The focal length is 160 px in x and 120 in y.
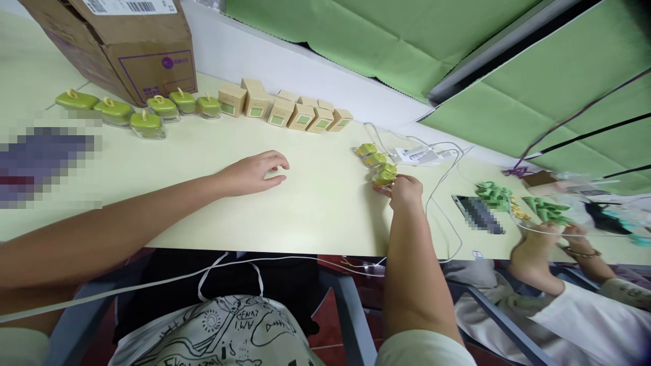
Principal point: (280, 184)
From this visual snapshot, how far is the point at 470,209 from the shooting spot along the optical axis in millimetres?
548

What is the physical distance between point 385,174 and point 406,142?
1.277ft

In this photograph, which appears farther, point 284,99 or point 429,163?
point 429,163

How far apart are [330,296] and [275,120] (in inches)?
24.94

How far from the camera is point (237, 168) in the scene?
25.8cm

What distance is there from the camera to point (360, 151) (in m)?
0.48

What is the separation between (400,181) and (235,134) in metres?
0.42

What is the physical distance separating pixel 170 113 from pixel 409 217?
0.55m

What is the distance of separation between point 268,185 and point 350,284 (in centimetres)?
40.7

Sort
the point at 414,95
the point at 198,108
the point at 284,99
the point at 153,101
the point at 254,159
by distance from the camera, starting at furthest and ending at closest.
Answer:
the point at 414,95 → the point at 284,99 → the point at 198,108 → the point at 153,101 → the point at 254,159

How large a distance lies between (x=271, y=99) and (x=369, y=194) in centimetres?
41.1

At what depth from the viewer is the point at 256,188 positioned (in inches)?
10.90

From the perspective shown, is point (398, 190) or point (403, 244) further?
point (398, 190)

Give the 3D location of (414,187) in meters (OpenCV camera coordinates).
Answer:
(0.288, 0.009, 0.347)

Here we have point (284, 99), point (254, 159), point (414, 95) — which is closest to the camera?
point (254, 159)

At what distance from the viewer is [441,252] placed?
1.389 ft

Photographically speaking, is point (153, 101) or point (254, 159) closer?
point (254, 159)

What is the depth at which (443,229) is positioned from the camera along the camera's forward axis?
17.93 inches

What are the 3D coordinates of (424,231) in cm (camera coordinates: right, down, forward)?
(27.2, 11.9, 30.5)

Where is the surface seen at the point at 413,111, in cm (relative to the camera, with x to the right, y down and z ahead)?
(46.0, -33.0, 55.7)

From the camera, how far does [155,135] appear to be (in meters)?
0.31

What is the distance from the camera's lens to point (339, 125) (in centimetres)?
48.7

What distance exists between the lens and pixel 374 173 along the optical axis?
18.14 inches
